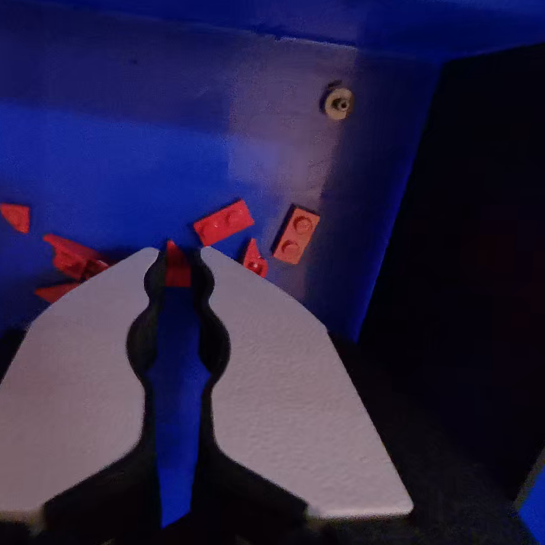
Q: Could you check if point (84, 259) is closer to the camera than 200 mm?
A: yes
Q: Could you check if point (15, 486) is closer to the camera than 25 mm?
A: no
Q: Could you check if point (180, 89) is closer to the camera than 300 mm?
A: yes
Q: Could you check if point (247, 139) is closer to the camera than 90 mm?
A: no
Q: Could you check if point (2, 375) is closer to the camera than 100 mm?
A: yes
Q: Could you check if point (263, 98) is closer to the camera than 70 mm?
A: no
